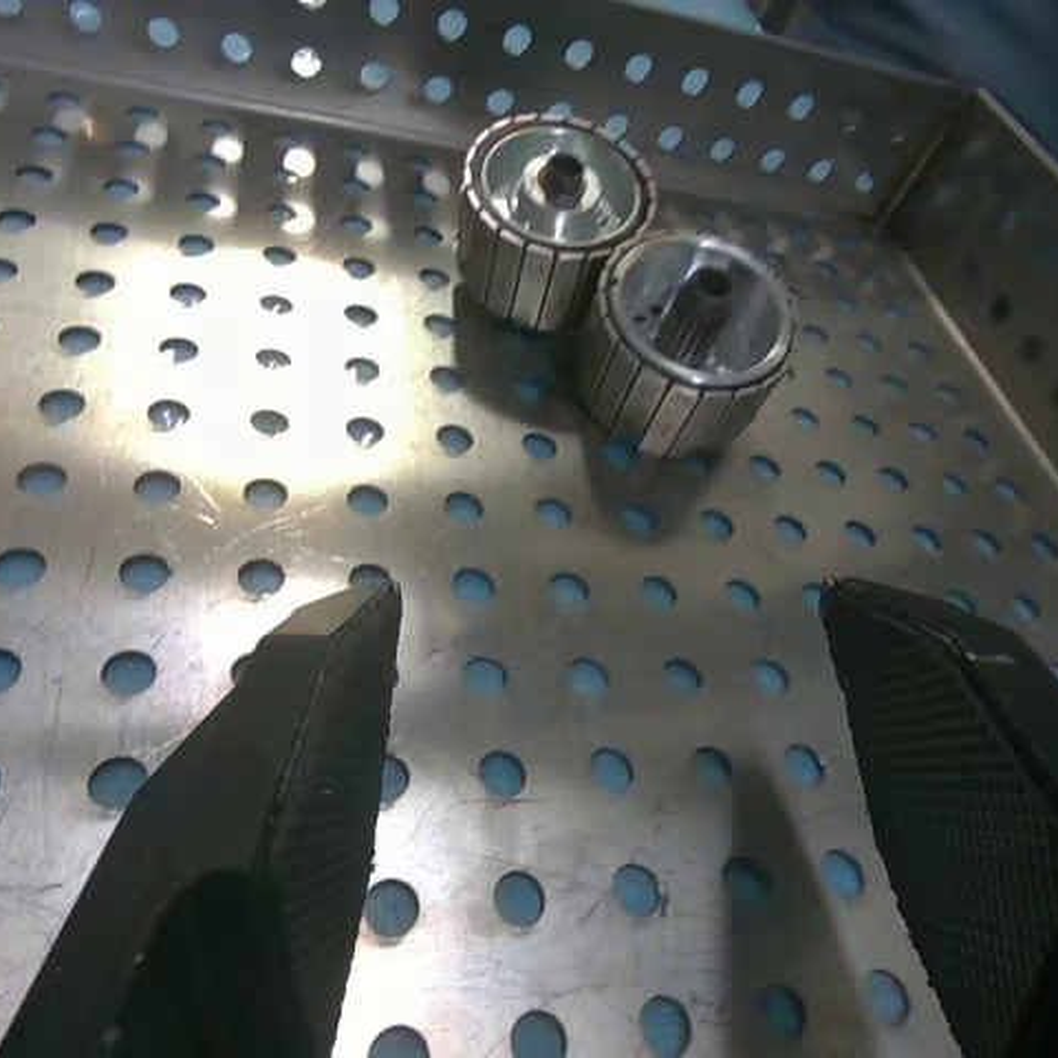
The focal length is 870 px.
(1) Does the width of the metal roller at (556, 192) exceed 2 centimetres?
Solution: yes
